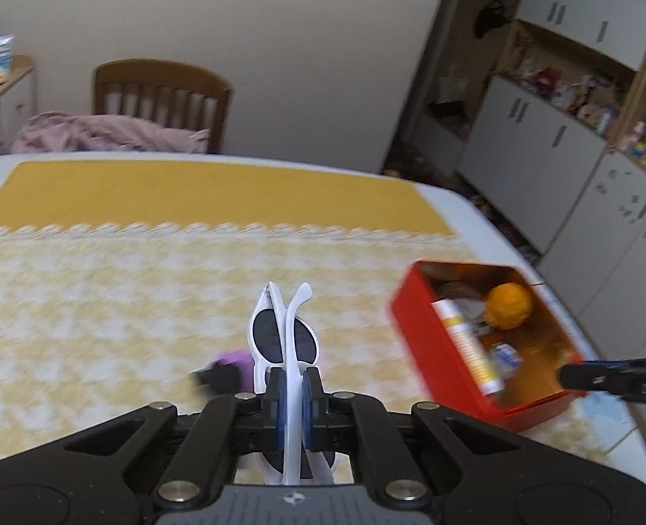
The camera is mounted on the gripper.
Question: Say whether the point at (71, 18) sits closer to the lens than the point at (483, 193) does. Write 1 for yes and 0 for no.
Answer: 1

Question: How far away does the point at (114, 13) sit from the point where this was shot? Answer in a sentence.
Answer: The distance between the lens and the point at (114, 13) is 0.82 metres.

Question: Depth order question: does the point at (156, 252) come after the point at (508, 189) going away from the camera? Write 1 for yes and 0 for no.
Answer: 0

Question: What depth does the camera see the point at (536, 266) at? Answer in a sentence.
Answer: Along the camera's viewing axis, the point at (536, 266) is 2.11 metres out.

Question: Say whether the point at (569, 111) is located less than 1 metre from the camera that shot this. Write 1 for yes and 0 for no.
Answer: 0

